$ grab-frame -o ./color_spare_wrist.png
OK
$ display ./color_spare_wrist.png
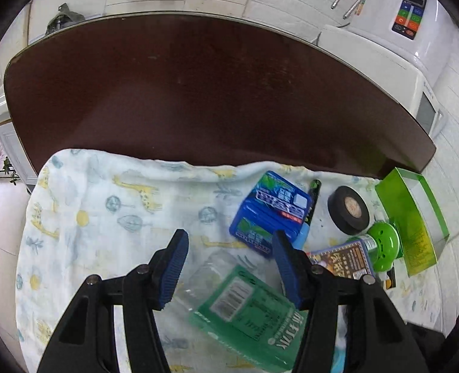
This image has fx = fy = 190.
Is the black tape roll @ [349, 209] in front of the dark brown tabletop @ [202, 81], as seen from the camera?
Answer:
no
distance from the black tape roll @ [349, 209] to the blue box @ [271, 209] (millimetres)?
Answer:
155mm
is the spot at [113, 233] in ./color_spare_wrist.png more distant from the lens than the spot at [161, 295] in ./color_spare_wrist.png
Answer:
yes
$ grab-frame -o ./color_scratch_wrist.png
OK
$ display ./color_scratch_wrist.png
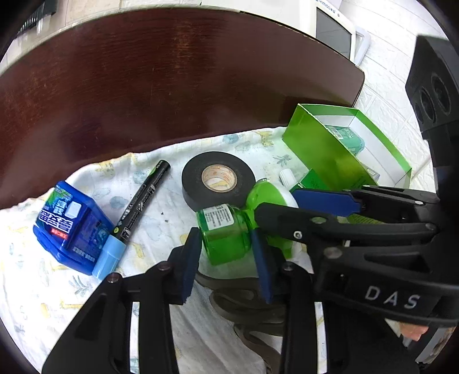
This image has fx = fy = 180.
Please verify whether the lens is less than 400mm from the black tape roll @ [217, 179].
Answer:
yes
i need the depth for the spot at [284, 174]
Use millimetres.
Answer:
215mm
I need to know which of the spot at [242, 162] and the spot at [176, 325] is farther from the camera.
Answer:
the spot at [242, 162]
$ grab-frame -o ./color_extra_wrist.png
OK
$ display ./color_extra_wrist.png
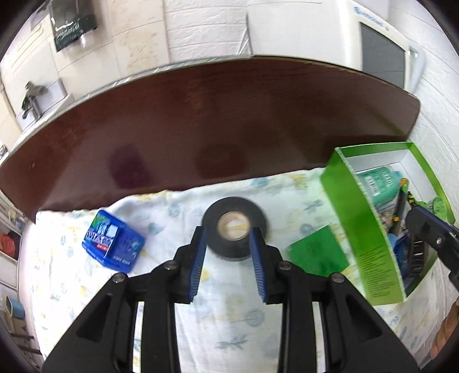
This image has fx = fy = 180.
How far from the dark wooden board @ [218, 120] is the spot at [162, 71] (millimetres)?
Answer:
66mm
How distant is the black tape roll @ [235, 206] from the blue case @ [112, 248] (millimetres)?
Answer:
148mm
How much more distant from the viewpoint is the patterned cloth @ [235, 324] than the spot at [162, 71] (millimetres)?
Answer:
47mm
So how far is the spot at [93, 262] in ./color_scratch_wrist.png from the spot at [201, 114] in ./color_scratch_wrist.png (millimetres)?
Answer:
179mm
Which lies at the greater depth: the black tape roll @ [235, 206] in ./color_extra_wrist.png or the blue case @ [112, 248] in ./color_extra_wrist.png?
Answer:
the black tape roll
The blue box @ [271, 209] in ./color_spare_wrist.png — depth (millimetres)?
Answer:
147mm
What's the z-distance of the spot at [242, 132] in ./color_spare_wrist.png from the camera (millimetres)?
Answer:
190mm
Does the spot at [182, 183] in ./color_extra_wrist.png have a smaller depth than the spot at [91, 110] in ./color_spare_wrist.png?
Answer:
no
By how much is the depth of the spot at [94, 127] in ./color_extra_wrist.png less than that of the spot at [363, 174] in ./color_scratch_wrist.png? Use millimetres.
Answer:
44mm
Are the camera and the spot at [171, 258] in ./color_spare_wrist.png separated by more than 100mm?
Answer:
no
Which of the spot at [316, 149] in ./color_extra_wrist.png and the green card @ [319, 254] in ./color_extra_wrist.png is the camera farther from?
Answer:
the spot at [316, 149] in ./color_extra_wrist.png
